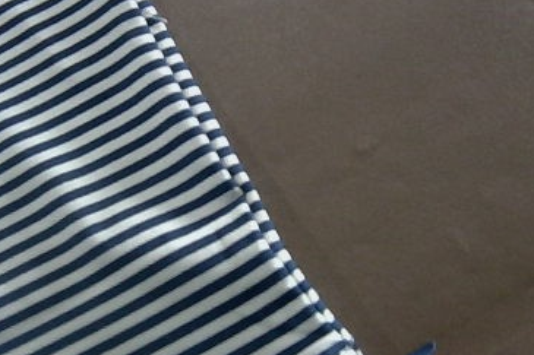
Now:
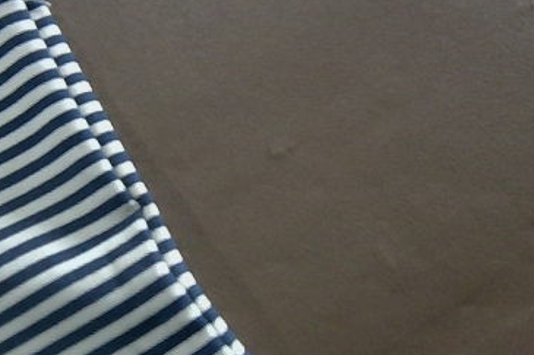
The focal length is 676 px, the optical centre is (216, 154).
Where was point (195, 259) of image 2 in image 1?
[290, 239]
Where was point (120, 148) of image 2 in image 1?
[226, 143]
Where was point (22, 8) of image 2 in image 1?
[143, 24]
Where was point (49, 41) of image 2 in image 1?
[165, 52]
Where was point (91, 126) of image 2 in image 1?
[201, 124]
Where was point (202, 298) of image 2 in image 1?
[297, 271]
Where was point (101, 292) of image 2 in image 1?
[211, 264]
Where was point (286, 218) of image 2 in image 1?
[370, 206]
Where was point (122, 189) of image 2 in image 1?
[228, 177]
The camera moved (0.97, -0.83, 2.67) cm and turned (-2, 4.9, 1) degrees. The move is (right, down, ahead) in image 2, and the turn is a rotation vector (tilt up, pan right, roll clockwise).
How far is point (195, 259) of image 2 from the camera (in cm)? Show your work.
Same point in image 1: (290, 239)
Lens distortion: small
Corrected for the turn = (290, 239) rotated by (2, -4.9, -1) degrees = (233, 214)
Parallax in y = 214 - 259 = -45 px
Pixels from centre = 214 - 154 = 60 px
Depth = (focal length * move down - pixels from centre * move ahead) / parallax = (676 * (-0.83) - 60 * 2.67) / (-45) = (-561.08 - 160.2) / (-45) = -721.28 / (-45) = 16.0 cm
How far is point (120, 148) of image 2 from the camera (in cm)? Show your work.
Same point in image 1: (226, 143)
Lens distortion: small
Corrected for the turn = (226, 143) rotated by (2, -4.9, -1) degrees = (168, 120)
Parallax in x = 168 - 120 = 48 px
Pixels from centre = 168 - 216 = -48 px
Depth = (focal length * move right - pixels from centre * move ahead) / parallax = (676 * 0.97 - (-48) * 2.67) / 48 = (655.72 - (-128.16)) / 48 = 783.88 / 48 = 16.3 cm
